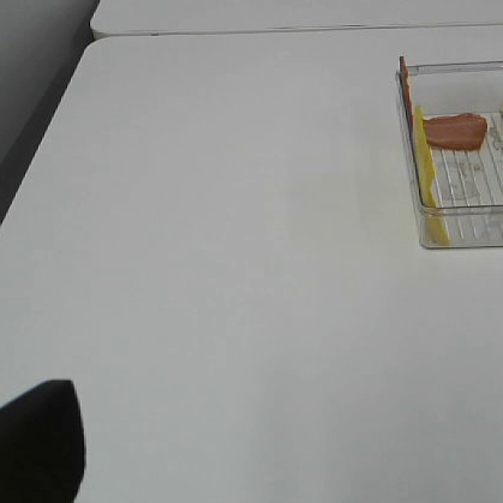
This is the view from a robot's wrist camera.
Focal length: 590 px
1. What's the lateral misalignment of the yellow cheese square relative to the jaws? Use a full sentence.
Centering the tool tip on the yellow cheese square calls for a sideways translation of 0.089 m to the right.
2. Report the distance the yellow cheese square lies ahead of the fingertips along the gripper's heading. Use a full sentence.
Along the tool axis, the yellow cheese square sits beyond the tool tip by 0.365 m.
